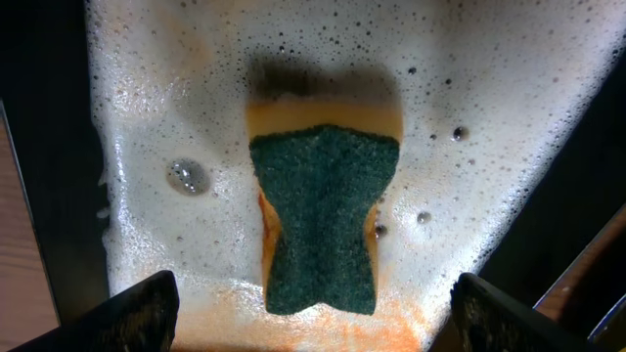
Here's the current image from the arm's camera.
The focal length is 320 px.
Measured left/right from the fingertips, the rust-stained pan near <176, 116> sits 5.1 centimetres left.
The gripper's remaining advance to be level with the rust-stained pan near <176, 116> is 4.6 centimetres.
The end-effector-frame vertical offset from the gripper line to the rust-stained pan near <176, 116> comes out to 4.0 centimetres up.
